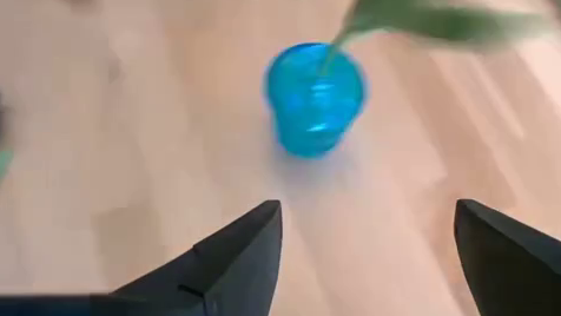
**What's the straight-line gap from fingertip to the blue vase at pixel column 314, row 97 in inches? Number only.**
6.0

